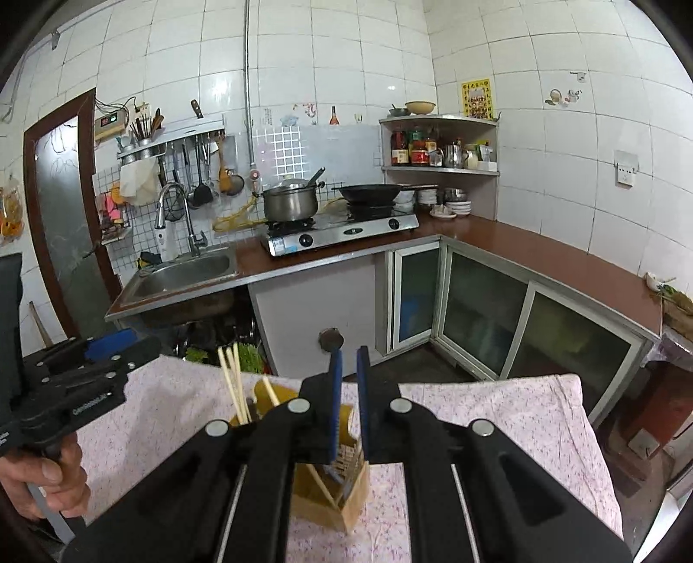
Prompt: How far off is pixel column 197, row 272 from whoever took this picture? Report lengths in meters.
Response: ~1.000 m

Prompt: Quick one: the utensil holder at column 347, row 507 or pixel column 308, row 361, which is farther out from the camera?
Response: pixel column 308, row 361

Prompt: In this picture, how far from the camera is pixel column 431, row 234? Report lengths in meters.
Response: ~1.243 m

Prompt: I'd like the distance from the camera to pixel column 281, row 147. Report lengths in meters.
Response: ~1.299 m

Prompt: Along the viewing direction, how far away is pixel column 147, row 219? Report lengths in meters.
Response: ~1.108 m

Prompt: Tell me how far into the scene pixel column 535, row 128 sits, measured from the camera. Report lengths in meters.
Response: ~1.006 m

